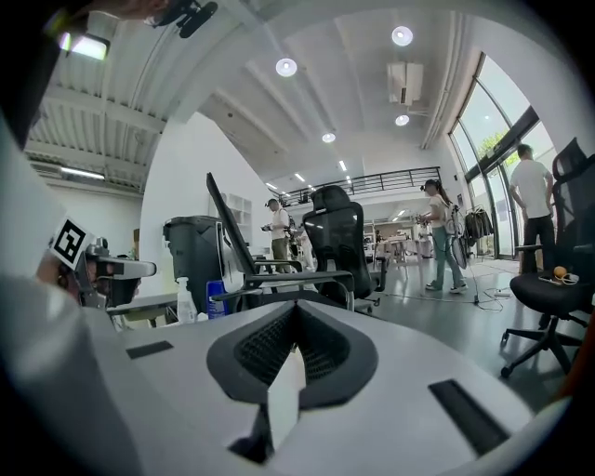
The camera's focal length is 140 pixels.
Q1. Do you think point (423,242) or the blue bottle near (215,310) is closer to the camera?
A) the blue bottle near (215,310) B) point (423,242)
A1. A

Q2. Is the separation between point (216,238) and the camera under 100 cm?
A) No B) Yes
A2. A

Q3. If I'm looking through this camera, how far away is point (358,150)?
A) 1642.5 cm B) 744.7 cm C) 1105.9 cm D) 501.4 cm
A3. D

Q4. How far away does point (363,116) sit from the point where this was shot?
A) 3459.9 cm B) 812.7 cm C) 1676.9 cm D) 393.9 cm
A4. D

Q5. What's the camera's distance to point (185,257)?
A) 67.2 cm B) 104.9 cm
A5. B

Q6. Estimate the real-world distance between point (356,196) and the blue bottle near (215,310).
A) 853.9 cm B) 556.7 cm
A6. B

